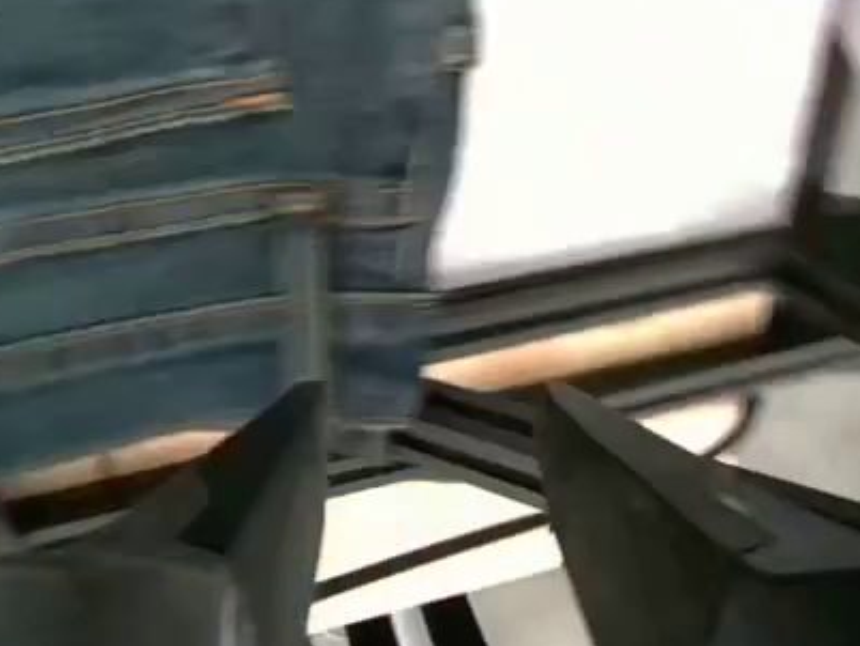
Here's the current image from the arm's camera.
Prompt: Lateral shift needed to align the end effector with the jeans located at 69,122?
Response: Left by 9.8 centimeters

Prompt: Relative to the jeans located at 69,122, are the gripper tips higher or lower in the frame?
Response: Lower

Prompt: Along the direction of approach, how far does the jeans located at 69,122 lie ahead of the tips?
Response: 11.2 centimeters

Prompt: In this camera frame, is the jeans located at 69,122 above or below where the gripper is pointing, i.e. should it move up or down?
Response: Up

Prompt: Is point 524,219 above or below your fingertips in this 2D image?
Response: Above

